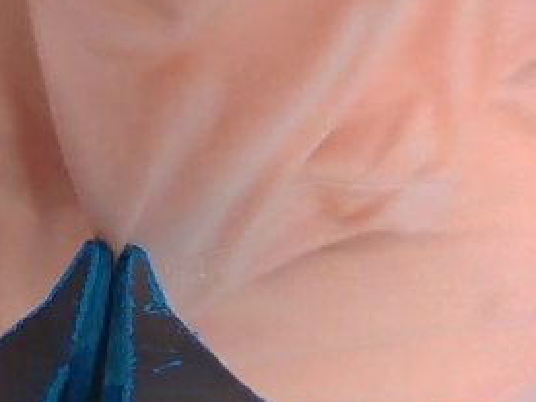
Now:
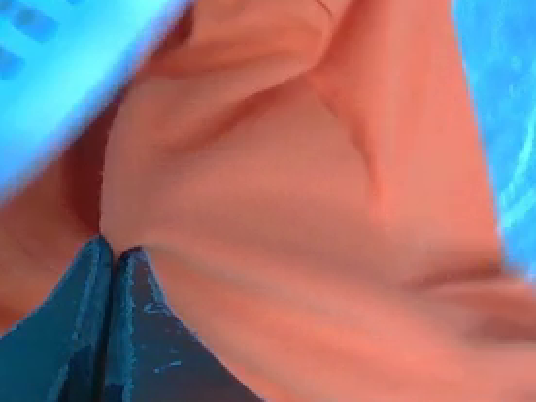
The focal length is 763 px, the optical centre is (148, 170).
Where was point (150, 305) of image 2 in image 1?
on the gripper
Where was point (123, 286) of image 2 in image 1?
on the gripper
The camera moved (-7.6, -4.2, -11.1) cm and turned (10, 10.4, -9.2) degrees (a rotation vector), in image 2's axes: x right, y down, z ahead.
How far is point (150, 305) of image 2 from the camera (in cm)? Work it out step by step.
In image 1: it moves with the camera, so can't triangulate
Depth by eye ~ 10.7 cm
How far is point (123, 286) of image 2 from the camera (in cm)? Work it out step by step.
In image 1: it moves with the camera, so can't triangulate
Depth by eye ~ 11.8 cm
